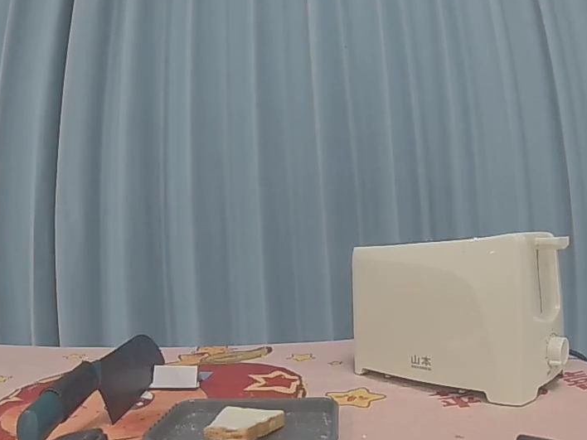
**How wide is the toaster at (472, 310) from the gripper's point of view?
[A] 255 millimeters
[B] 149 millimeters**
[B]

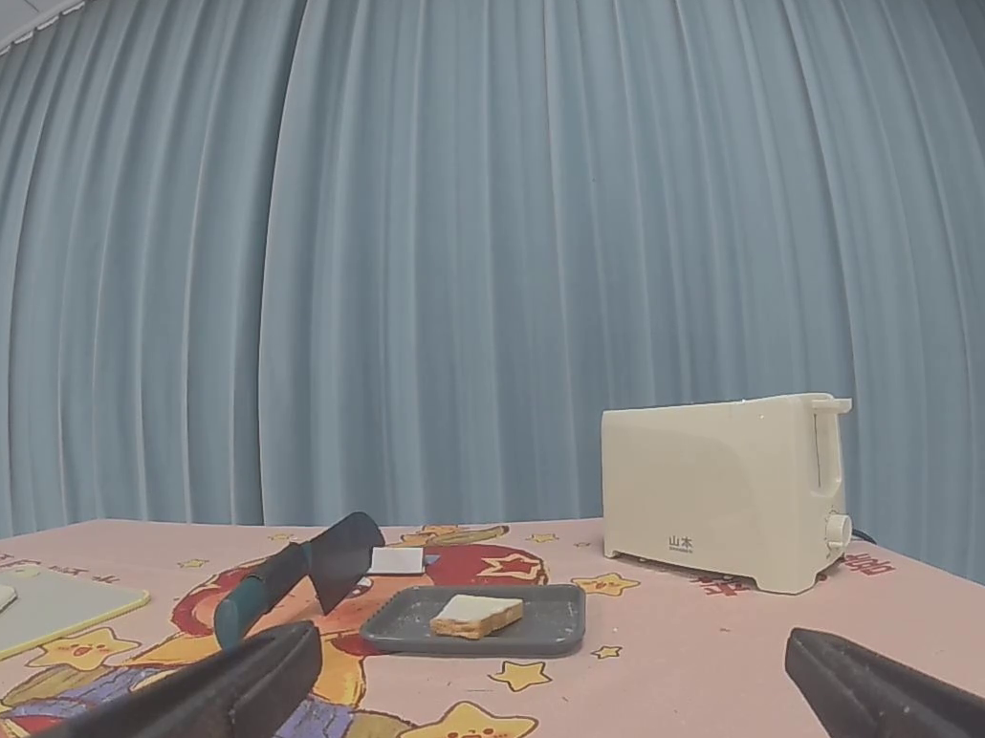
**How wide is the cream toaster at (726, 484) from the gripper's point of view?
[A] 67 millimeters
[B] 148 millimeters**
[B]

